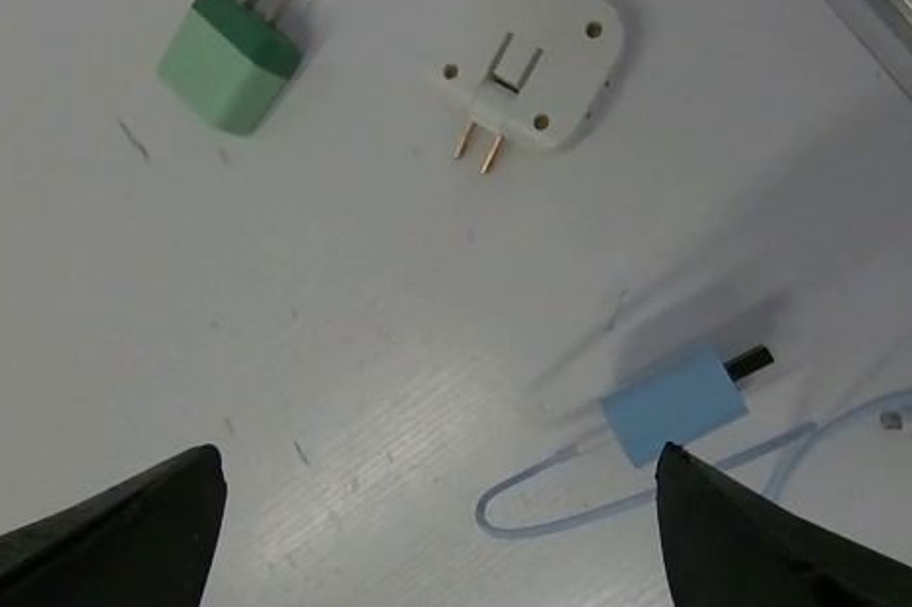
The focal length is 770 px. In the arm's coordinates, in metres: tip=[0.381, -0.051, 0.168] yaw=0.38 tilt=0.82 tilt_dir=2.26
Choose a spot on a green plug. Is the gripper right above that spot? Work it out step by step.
Green plug: pixel (228, 63)
Going straight down, the gripper lands at: (576, 379)
Error right in the picture ≈ -0.133 m
Error up in the picture ≈ 0.122 m
Picture right, in the arm's axes = (cos(yaw), sin(yaw)) = (cos(0.38), sin(0.38)) = (0.929, 0.371)
Picture up, in the arm's axes = (-sin(yaw), cos(yaw)) = (-0.371, 0.929)
Move = error right · picture right + error up · picture up = -0.133 · (0.929, 0.371) + 0.122 · (-0.371, 0.929) = (-0.169, 0.064) m
Target = tip + move = (0.381, -0.051) + (-0.169, 0.064) = (0.212, 0.013) m
Length of the move = √((-0.169)² + 0.064²) = 0.181 m
Lined up (within 0.02 m)? 0.181 ≥ 0.02, so no
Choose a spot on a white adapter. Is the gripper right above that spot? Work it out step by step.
White adapter: pixel (531, 59)
Going straight down, the gripper lands at: (576, 379)
Error right in the picture ≈ -0.015 m
Error up in the picture ≈ 0.117 m
Picture right, in the arm's axes = (cos(yaw), sin(yaw)) = (cos(0.38), sin(0.38)) = (0.929, 0.371)
Picture up, in the arm's axes = (-sin(yaw), cos(yaw)) = (-0.371, 0.929)
Move = error right · picture right + error up · picture up = -0.015 · (0.929, 0.371) + 0.117 · (-0.371, 0.929) = (-0.057, 0.103) m
Target = tip + move = (0.381, -0.051) + (-0.057, 0.103) = (0.324, 0.052) m
Length of the move = √((-0.057)² + 0.103²) = 0.118 m
Lined up (within 0.02 m)? 0.118 ≥ 0.02, so no
